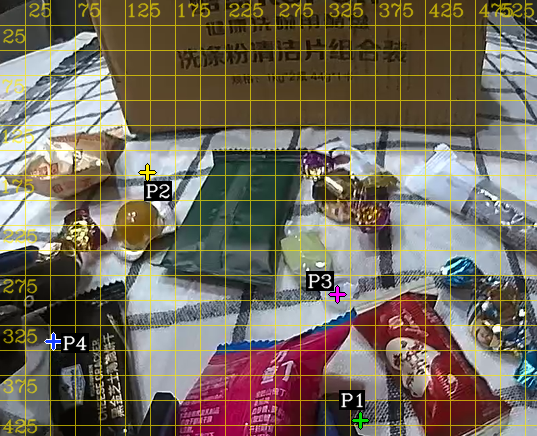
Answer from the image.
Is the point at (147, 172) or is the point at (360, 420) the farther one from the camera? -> The point at (147, 172).
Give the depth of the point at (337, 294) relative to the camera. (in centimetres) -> Approx. 15.8 centimetres.
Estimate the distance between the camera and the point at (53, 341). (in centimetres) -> Approx. 15.2 centimetres.
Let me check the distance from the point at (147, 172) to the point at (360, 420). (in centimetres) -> Approx. 19.2 centimetres.
